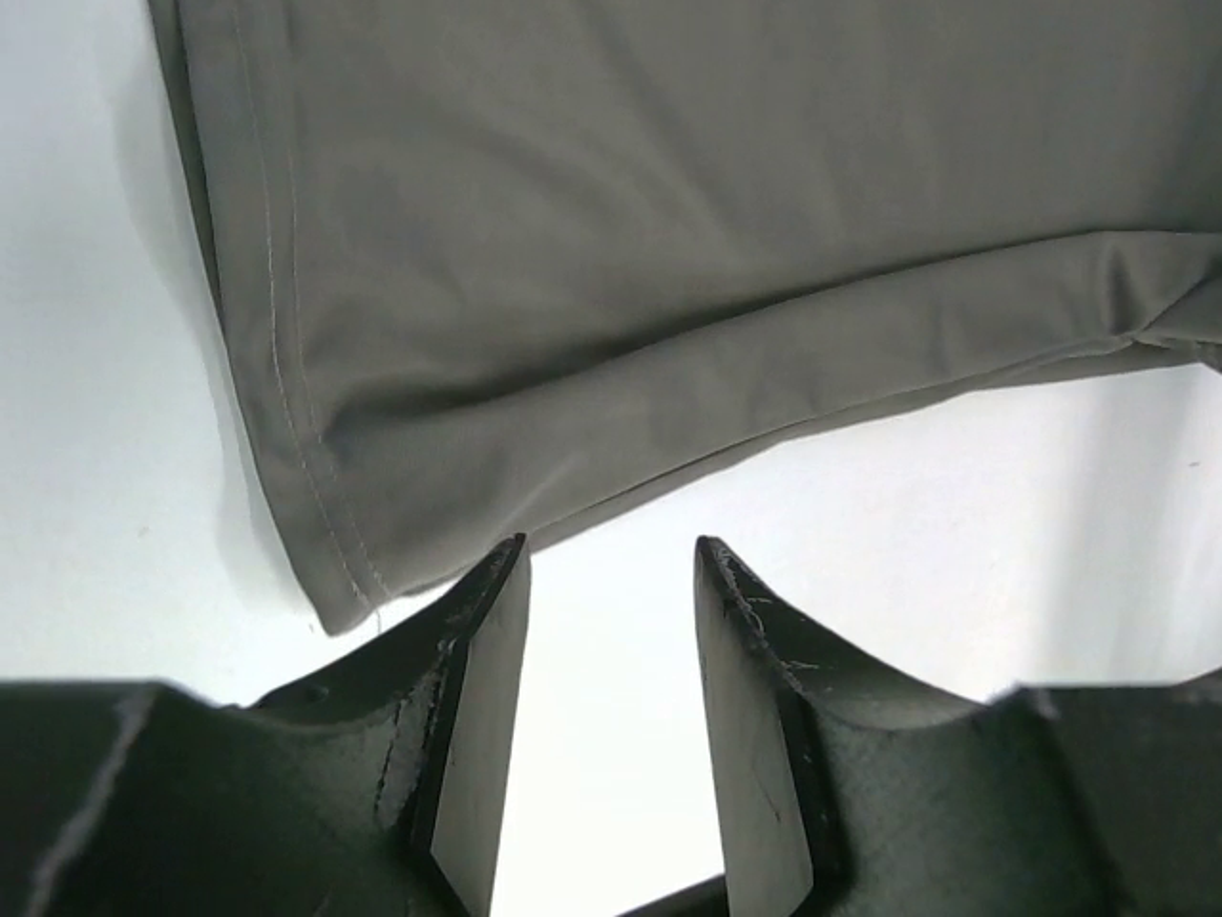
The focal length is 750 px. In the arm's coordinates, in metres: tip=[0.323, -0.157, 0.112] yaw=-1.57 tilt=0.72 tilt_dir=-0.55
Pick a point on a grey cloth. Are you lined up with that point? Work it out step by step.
Grey cloth: pixel (554, 256)
Where the gripper would land if lowered straight down: (490, 449)
Error right in the picture ~ 0.026 m
Error up in the picture ~ 0.056 m
Picture right, in the arm's axes = (cos(yaw), sin(yaw)) = (cos(-1.57), sin(-1.57)) = (0.001, -1.000)
Picture up, in the arm's axes = (-sin(yaw), cos(yaw)) = (1.000, 0.001)
Move = error right * picture right + error up * picture up = 0.026 * (0.001, -1.000) + 0.056 * (1.000, 0.001) = (0.056, -0.026) m
New position = tip + move = (0.323, -0.157) + (0.056, -0.026) = (0.379, -0.183) m
Distance to move = sqrt(0.056**2 + (-0.026)**2) = 0.062 m
Lined up (within 0.02 m)? 0.062 >= 0.02, so no
